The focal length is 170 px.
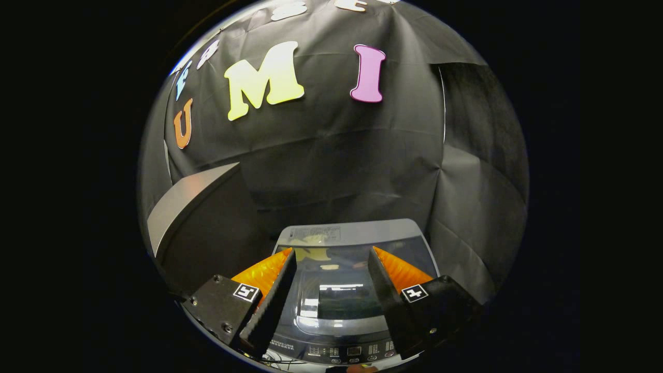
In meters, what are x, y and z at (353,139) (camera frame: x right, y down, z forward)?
(0.064, -0.212, 0.597)

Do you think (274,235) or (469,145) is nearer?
(469,145)

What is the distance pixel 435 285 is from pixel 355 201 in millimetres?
658

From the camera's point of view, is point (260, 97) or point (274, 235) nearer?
point (260, 97)

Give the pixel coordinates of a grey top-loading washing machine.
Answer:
(357,233)

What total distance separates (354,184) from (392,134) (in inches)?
11.07

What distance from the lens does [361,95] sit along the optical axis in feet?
1.661

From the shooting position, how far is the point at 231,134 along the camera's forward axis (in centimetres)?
56.5

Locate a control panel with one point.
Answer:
[347, 352]

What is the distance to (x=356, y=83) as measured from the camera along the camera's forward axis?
0.484m

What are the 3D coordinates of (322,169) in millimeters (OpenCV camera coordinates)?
(-55, -85, 651)

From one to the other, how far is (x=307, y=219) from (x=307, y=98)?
0.594m

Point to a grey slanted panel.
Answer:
(191, 202)

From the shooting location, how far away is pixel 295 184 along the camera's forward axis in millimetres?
675

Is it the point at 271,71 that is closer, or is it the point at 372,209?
the point at 271,71

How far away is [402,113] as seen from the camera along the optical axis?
0.538 meters

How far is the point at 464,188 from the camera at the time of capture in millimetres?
491

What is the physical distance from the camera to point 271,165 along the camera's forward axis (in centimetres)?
63.2

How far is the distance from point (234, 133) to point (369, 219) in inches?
29.38

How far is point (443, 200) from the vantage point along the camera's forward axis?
0.602 meters
